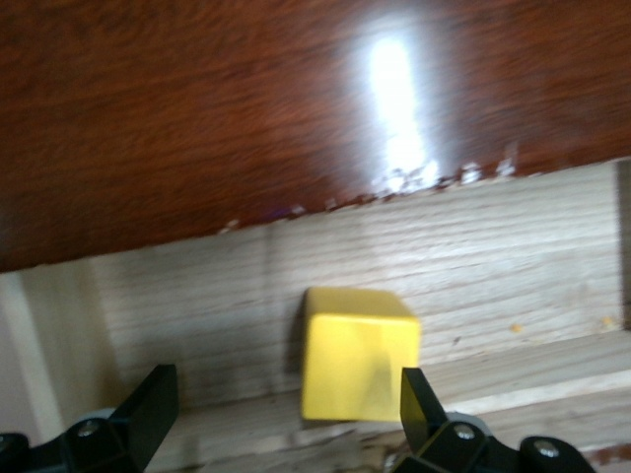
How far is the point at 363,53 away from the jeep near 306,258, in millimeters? Not in frame
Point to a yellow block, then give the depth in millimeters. 359,367, 167mm
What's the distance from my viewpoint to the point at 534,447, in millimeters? 96
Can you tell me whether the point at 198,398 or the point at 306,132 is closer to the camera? point at 306,132
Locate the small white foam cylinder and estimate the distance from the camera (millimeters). Not in frame
